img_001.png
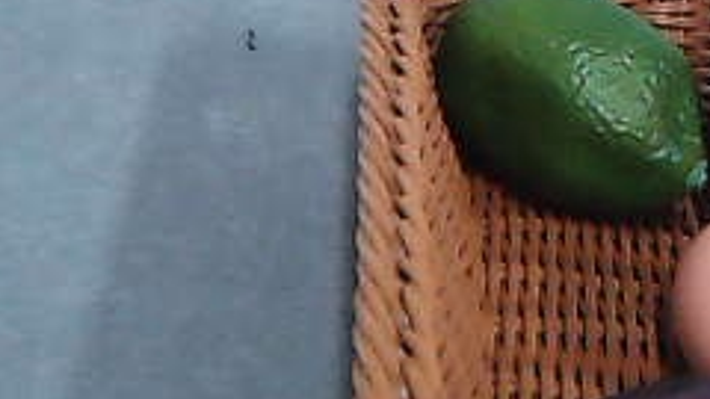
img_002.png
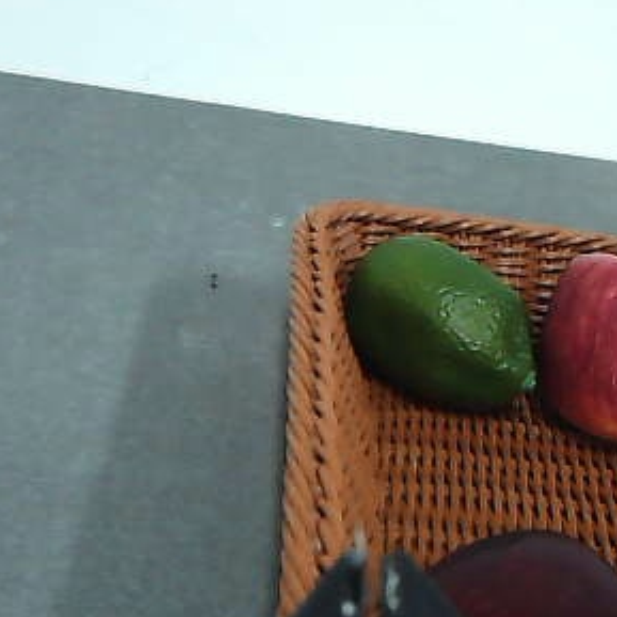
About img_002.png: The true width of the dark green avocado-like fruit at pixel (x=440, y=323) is 5.9 centimeters.
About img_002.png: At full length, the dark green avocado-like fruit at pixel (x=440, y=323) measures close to 8.3 centimeters.
